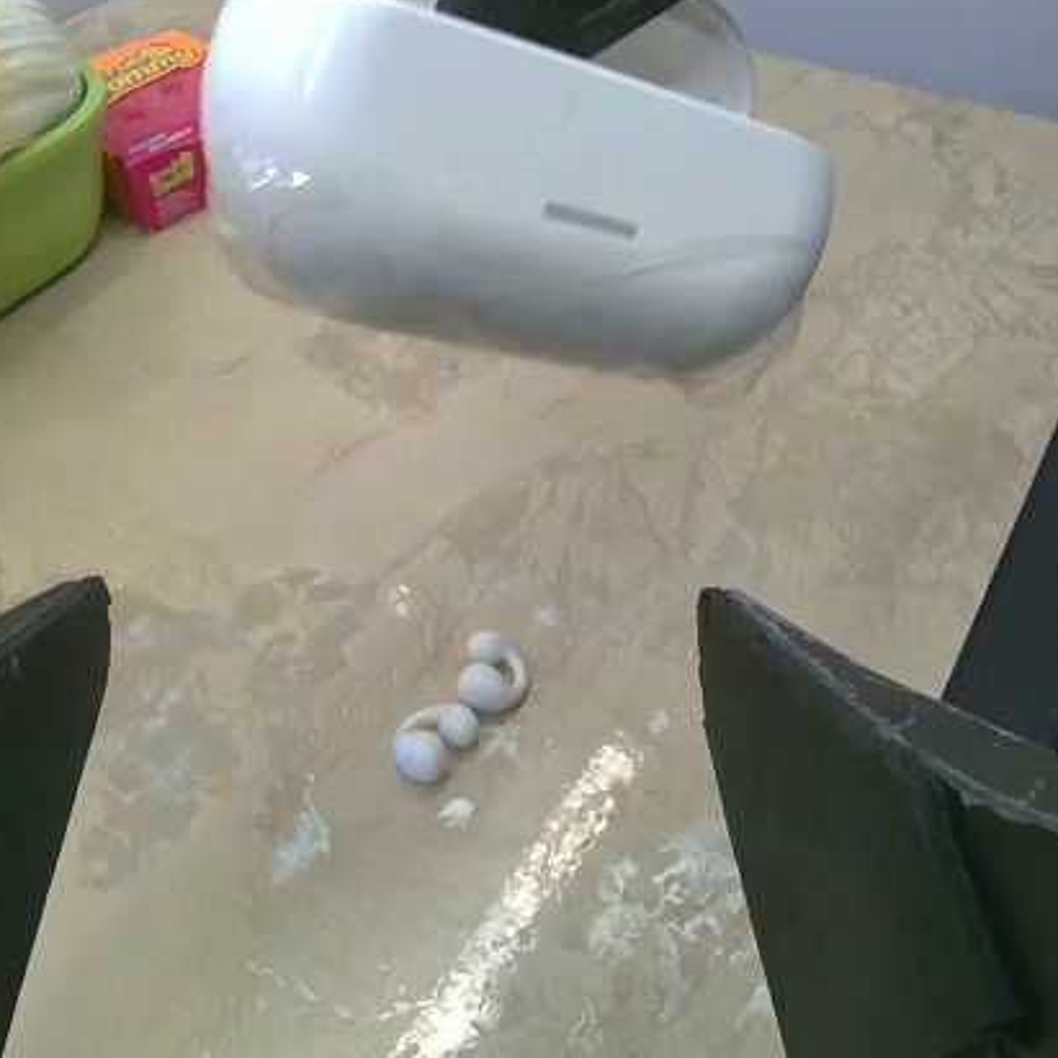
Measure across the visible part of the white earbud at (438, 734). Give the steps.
Physical span ≈ 2.8 cm
Opposite edges: (401, 772), (465, 708)
Span in pixels = √((465 - 401)² + (772 - 708)²) = 91 px
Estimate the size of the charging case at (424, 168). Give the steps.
Physical span ≈ 6.1 cm
Opposite edges: (205, 79), (786, 317)
Span in pixels = √((786 - 205)² + (317 - 79)²) = 628 px
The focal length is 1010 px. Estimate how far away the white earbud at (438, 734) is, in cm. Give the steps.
Distance = focal length × physical span / span in pixels = 1010 × 2.8 / 91 = 31.1 cm
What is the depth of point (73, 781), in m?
0.13
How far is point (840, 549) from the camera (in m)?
0.36
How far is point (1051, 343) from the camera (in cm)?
43.5
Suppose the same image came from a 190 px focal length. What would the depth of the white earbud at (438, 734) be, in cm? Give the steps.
Distance = focal length × physical span / span in pixels = 190 × 2.8 / 91 = 5.8 cm
